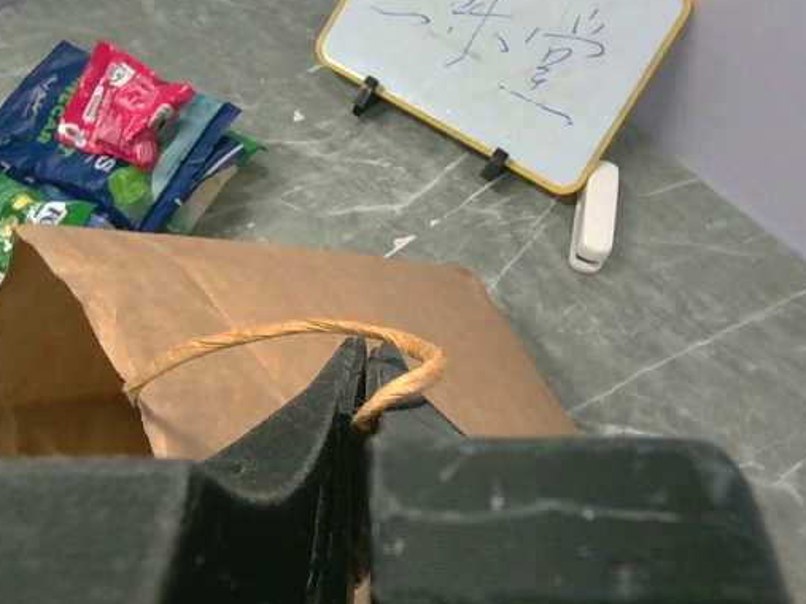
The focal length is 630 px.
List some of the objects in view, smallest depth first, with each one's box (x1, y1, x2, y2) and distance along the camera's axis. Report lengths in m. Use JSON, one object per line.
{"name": "red snack packet", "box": [56, 41, 194, 170], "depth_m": 0.494}
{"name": "white stapler", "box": [569, 162, 618, 273], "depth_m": 0.535}

